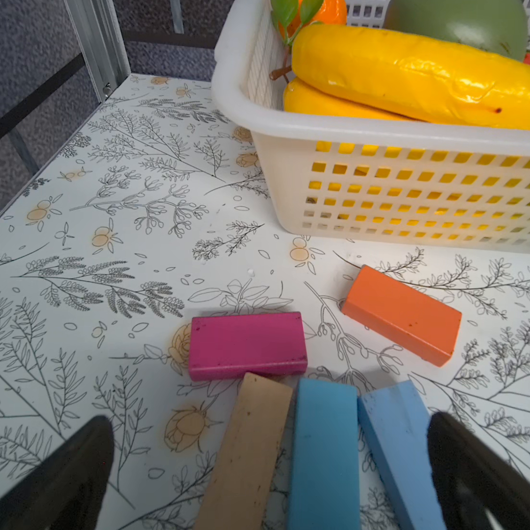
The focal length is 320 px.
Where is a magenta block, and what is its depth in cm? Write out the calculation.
Location: (245, 345)
Edge pixels: (188, 349), (306, 343)
Apparent span = sqrt((306 - 188)^2 + (349 - 343)^2) = 118 px
Actual span: about 6.0 cm
Depth = focal length * actual span / apparent span = 320 * 6.0 / 118 = 16.3 cm
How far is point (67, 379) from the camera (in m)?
0.168
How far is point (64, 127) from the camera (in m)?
0.373
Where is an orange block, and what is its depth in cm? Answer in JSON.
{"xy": [402, 314], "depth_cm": 17.9}
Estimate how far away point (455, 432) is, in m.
0.083
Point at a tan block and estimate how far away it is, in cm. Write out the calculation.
Location: (250, 452)
Edge pixels: (218, 452), (274, 470)
Apparent span = sqrt((274 - 218)^2 + (470 - 452)^2) = 59 px
Actual span: about 2.5 cm
Depth = focal length * actual span / apparent span = 320 * 2.5 / 59 = 13.6 cm
